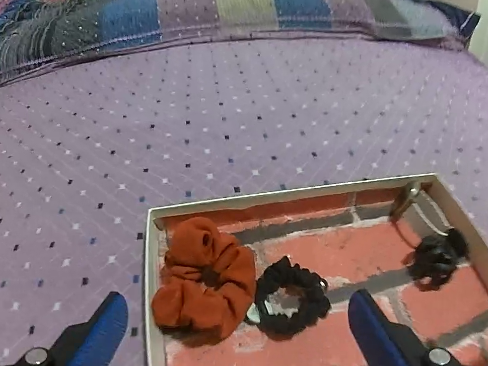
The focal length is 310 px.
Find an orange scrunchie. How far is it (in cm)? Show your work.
Position in the image: (200, 253)
Opposite edges: (163, 266), (254, 293)
Apparent size = √((254 - 163)² + (293 - 266)²) = 95 px
Real size ≈ 7.7 cm
Depth = focal length · real size / apparent size = 310 · 7.7 / 95 = 25.1 cm
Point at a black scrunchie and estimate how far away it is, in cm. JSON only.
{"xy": [281, 274], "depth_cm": 25.2}
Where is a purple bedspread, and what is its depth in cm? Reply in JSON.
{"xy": [9, 226], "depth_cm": 31.7}
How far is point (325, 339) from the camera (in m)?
0.228
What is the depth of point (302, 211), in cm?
31.9
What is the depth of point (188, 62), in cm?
64.7
